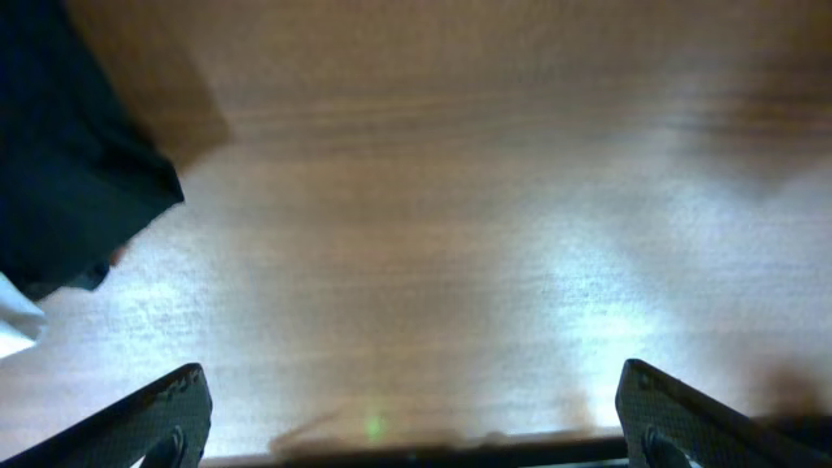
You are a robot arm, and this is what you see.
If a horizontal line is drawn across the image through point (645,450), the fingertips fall above it.
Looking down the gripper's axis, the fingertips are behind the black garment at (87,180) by 12.0 cm.
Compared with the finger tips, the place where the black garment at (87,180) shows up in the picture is higher.
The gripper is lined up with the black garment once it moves 15.8 cm left and 0.8 cm up.
